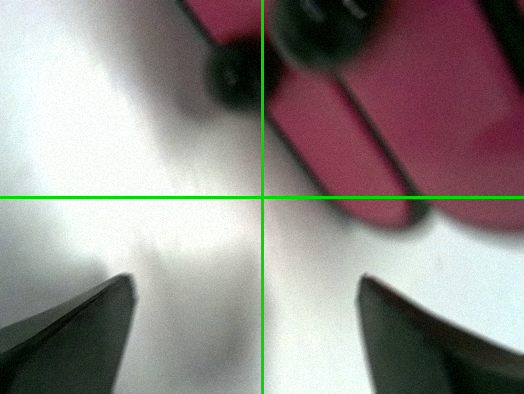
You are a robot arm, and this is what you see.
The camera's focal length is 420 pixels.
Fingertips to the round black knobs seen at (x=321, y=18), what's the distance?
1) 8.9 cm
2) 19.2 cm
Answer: 1) 8.9 cm
